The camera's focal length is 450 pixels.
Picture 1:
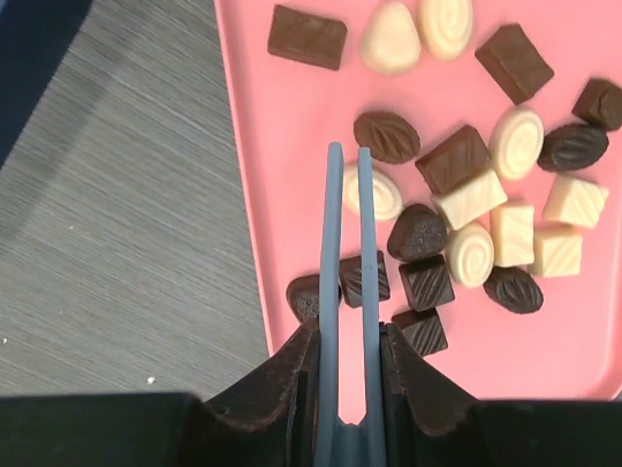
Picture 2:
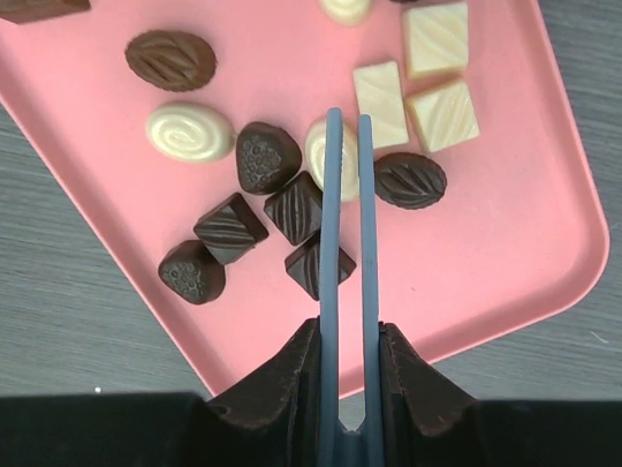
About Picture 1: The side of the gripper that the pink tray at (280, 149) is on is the left.
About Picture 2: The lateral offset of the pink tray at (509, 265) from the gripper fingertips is 77 millimetres to the right.
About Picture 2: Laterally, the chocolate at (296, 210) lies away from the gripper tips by 27 millimetres to the left.
